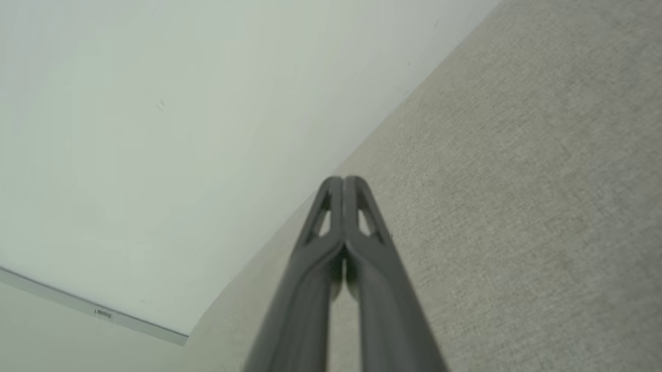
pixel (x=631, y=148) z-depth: 6.6 inches.
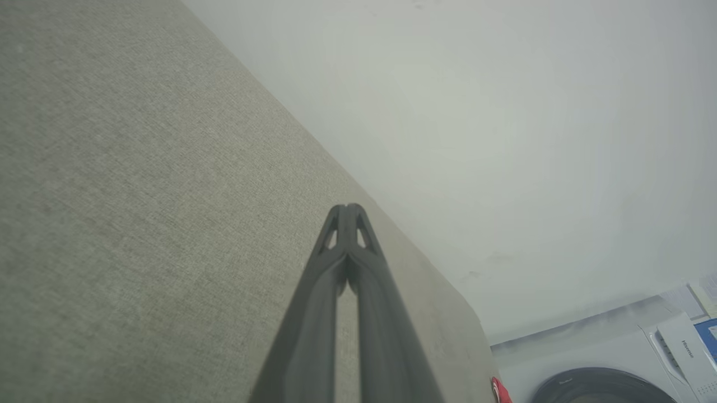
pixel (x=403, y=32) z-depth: 19.7 inches.
